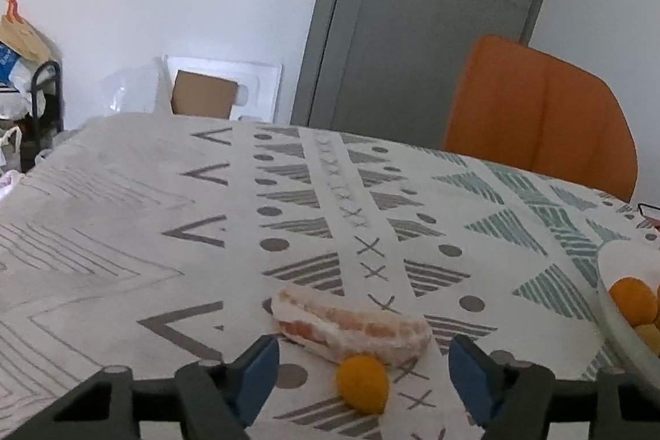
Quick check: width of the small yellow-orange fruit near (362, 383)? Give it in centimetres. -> Approximately 2.4cm.
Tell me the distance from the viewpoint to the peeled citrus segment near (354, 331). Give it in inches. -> 8.1in.
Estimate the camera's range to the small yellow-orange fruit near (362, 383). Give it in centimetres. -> The small yellow-orange fruit near (362, 383) sits about 18.3cm away.
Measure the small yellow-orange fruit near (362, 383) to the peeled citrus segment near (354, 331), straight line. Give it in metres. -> Somewhere around 0.030m.
